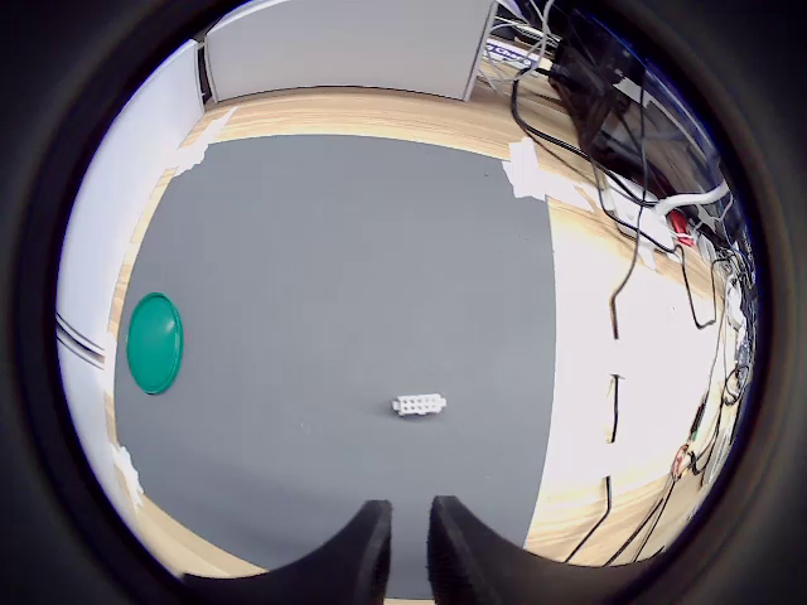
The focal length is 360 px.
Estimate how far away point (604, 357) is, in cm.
24.3
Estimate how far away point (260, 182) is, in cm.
26.6
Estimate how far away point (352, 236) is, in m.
0.256
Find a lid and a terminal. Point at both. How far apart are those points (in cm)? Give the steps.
Lid: pixel (155, 344), depth ≈ 21.3 cm
Terminal: pixel (419, 403), depth ≈ 20.3 cm
Offset in the image plane ≈ 21.7 cm
Depth offset = 21.3 - 20.3 = 1.0 cm
Straight-line distance = √(offset in the image plane² + depth offset²) = √(21.7² + 1.0²) = 21.7 cm
